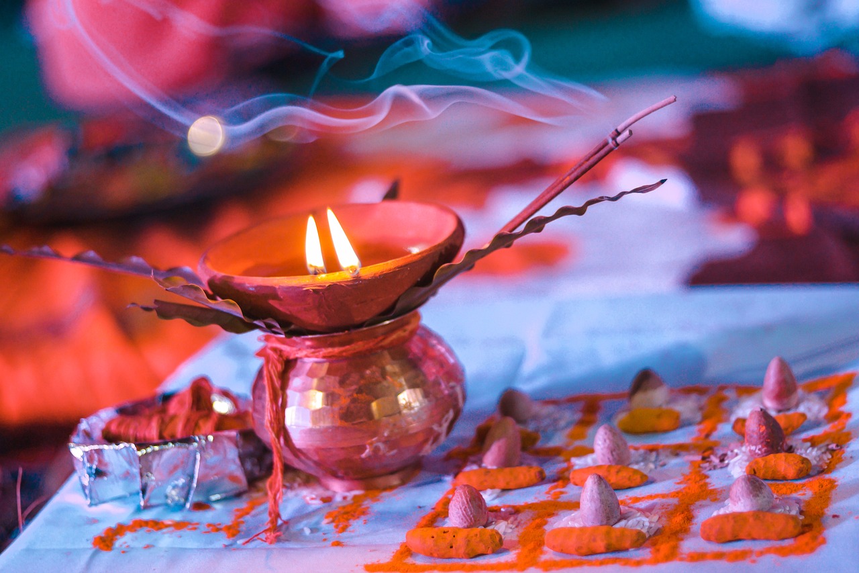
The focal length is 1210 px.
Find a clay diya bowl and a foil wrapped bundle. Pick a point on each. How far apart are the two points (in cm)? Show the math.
Clay diya bowl: at (333, 293), depth ≈ 55.0 cm
Foil wrapped bundle: at (170, 454), depth ≈ 59.9 cm
Offset in the image plane ≈ 11.6 cm
Depth offset = 59.9 - 55.0 = 4.9 cm
Distance = √(offset in the image plane² + depth offset²) = √(11.6² + 4.9²) = 12.6 cm
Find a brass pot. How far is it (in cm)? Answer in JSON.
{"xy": [361, 401], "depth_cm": 57.8}
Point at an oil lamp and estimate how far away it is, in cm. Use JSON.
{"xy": [346, 355], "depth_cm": 58.2}
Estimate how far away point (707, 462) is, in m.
0.585
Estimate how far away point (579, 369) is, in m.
0.727
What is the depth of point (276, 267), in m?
0.645
